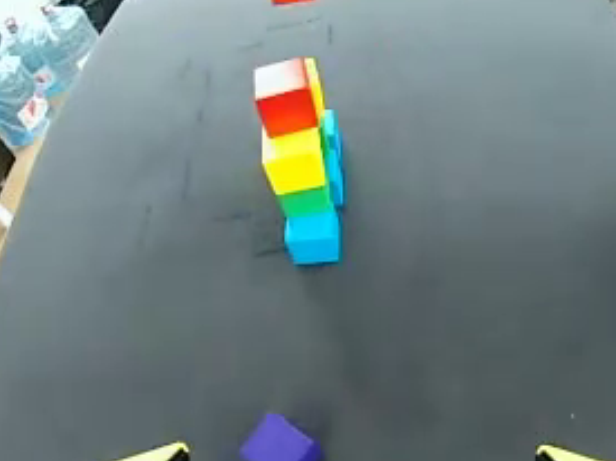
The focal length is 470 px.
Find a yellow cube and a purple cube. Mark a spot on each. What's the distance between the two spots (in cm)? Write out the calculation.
Yellow cube: pixel (290, 157), depth ≈ 25.2 cm
Purple cube: pixel (281, 450), depth ≈ 23.5 cm
Gap across the image ≈ 15.8 cm
Depth gap = 25.2 − 23.5 = 1.7 cm
Total distance = √(gap across the image² + depth gap²) = √(15.8² + 1.7²) = 15.9 cm
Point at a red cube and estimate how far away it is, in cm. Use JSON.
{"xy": [285, 104], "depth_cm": 23.8}
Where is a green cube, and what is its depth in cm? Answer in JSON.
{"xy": [310, 202], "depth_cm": 28.6}
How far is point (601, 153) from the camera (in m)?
0.337
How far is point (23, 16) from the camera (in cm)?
158.4
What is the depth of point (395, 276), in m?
0.308
